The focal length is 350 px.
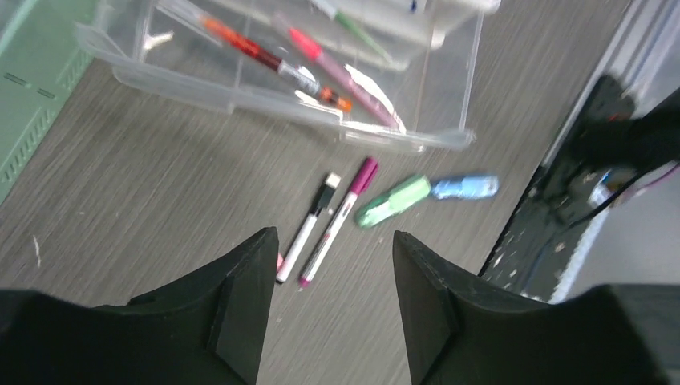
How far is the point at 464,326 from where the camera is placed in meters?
0.06

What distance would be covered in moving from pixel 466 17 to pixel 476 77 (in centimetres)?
14.6

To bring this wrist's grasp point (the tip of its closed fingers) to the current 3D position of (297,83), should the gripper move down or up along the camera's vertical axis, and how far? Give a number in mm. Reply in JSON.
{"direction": "up", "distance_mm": 96}

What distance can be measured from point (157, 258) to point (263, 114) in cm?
15.7

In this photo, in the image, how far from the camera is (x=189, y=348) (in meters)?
0.06

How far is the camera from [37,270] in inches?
10.57

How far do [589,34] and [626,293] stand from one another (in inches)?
21.53

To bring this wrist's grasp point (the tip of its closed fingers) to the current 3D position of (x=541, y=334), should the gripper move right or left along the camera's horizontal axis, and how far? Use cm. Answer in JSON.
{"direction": "right", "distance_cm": 3.0}

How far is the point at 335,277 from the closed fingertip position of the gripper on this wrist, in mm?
208

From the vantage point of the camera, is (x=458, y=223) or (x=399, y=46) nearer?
(x=399, y=46)

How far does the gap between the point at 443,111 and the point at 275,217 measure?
176 mm

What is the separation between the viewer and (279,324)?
331 mm

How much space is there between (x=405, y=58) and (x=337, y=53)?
0.06 meters

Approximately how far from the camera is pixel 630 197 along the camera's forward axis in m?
0.47

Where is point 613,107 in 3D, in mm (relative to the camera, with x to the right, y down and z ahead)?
(354, -112, 444)

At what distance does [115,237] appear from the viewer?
0.935 feet

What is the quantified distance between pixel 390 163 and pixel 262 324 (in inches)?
10.44

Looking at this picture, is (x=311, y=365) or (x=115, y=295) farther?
(x=311, y=365)

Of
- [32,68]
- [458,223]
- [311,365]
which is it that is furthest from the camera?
[458,223]

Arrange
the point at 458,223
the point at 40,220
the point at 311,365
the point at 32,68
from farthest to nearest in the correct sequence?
the point at 458,223 → the point at 311,365 → the point at 40,220 → the point at 32,68

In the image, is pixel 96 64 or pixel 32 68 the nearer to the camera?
pixel 32 68

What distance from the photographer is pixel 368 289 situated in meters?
0.36

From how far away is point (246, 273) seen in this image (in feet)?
0.32

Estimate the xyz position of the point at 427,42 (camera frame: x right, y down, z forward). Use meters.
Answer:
(0.073, -0.126, 0.289)

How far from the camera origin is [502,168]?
407 mm

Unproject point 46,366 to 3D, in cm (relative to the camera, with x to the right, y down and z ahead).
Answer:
(-3.1, 1.8, 3.7)

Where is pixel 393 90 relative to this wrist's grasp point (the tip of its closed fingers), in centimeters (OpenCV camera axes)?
(5.1, -11.0, 15.8)
